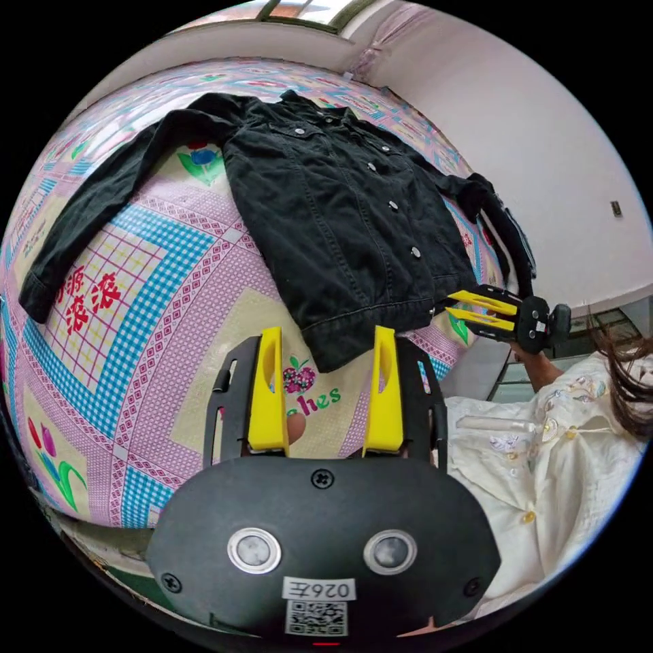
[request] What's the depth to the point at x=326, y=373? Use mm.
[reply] approximately 225 millimeters
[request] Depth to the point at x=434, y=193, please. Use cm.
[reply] approximately 38.7 centimeters
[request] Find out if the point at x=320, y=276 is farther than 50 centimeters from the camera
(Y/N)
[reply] N
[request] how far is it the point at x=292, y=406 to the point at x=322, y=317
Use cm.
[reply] approximately 10.3 centimeters
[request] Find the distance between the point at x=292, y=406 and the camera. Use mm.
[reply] approximately 202 millimeters
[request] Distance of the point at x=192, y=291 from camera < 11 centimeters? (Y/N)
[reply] N
